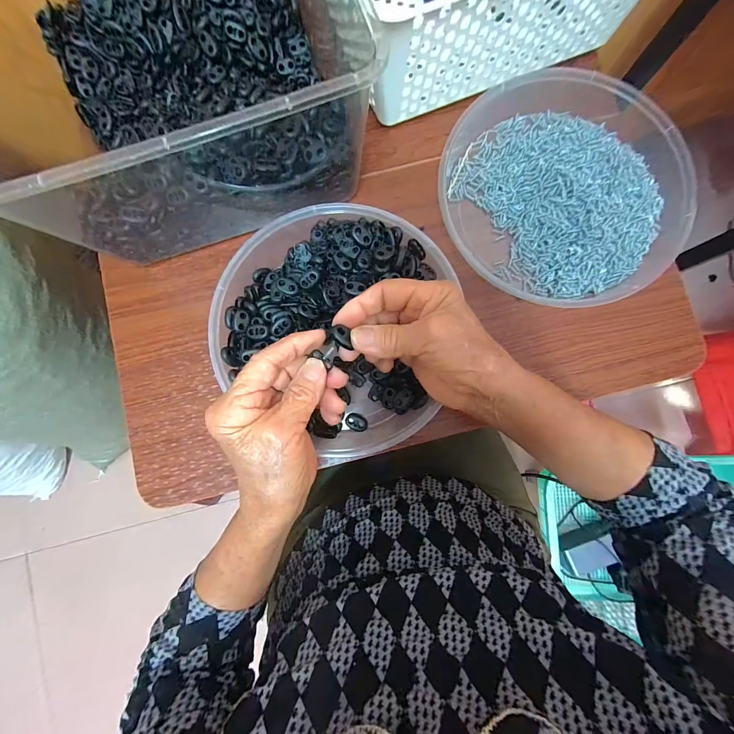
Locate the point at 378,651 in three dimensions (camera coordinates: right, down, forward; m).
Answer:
(0.007, 0.184, 0.204)

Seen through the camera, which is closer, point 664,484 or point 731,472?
point 664,484

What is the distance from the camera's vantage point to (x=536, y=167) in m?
0.31

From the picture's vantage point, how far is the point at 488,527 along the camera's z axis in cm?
31.6

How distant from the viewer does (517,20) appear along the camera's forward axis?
276mm

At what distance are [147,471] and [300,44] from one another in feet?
1.52

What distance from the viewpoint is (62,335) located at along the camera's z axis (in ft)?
1.54

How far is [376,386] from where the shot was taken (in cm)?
31.1

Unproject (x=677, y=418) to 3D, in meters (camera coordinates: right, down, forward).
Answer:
(0.877, 0.147, 0.893)

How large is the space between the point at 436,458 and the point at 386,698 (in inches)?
12.48

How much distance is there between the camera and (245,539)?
20.8 cm

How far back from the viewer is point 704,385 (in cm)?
77.5

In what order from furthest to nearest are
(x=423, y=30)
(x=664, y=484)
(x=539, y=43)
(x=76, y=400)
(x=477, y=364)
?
1. (x=76, y=400)
2. (x=539, y=43)
3. (x=423, y=30)
4. (x=664, y=484)
5. (x=477, y=364)

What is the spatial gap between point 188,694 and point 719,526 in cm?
37.4

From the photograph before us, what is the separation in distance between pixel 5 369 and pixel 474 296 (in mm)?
608

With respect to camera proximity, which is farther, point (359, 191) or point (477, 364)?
point (359, 191)

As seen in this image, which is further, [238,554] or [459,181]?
[459,181]

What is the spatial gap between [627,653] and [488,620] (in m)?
0.07

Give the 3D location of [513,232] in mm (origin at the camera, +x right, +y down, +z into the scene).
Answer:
(151, -139, 325)

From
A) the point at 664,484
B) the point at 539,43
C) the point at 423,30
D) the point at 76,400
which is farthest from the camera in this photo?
the point at 76,400

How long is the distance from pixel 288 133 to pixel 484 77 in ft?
0.73

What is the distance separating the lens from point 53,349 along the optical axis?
460mm

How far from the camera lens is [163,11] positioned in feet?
0.99
